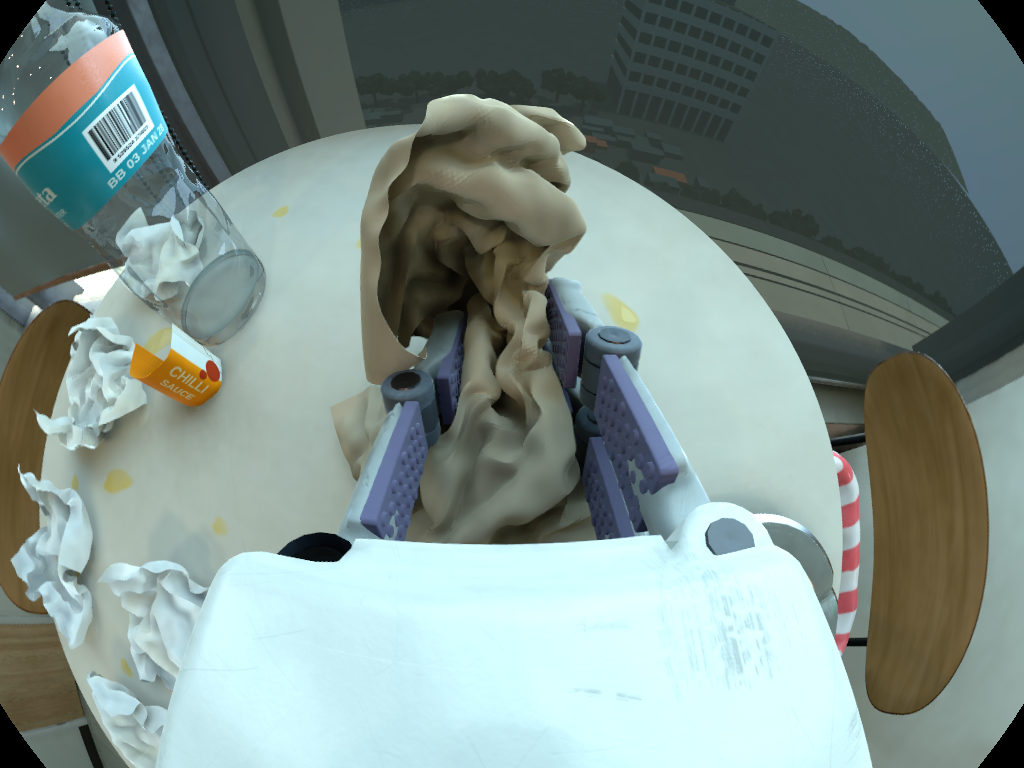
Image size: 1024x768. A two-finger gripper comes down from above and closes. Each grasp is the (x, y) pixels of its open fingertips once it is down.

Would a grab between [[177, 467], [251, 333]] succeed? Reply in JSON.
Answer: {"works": false, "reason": "slips"}

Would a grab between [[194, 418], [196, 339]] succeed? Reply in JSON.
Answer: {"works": true}

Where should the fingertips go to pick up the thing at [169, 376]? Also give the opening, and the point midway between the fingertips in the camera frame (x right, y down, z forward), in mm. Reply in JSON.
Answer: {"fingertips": [[171, 450], [241, 317]], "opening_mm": 79, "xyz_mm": [-156, -1, 138]}

